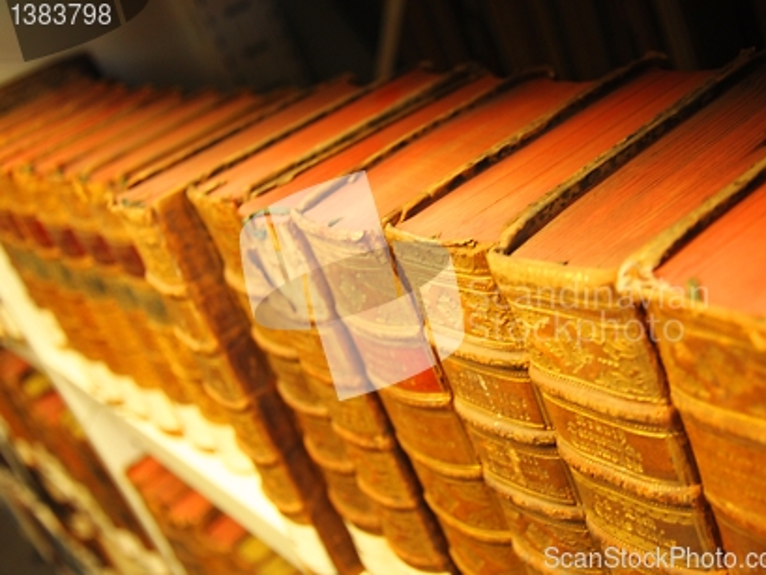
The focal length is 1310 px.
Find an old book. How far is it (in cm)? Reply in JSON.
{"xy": [203, 283], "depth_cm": 78.2}
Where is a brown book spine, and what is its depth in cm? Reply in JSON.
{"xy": [293, 383], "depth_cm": 77.4}
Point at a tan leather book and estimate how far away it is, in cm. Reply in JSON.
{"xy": [90, 244], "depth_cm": 88.6}
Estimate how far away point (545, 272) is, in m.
0.540
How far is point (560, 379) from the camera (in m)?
0.564
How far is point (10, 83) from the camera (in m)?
1.232
